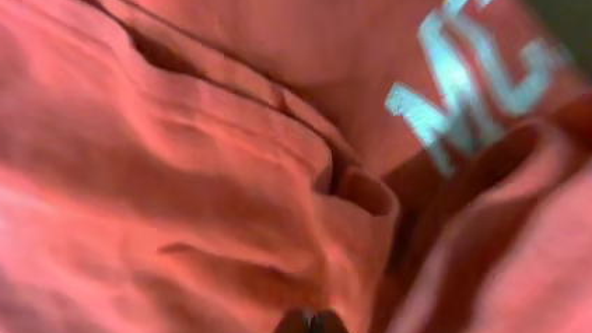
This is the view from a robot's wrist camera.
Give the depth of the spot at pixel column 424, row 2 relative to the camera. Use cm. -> 12.8
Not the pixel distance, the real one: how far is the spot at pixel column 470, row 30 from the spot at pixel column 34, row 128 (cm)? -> 14.6
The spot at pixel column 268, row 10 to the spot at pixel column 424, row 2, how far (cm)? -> 4.7
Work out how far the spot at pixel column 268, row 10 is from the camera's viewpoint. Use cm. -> 13.9
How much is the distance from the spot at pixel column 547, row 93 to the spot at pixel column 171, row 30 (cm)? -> 11.2
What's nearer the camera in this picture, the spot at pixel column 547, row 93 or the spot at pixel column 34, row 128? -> spot at pixel column 547, row 93
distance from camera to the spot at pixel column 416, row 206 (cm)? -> 13.7
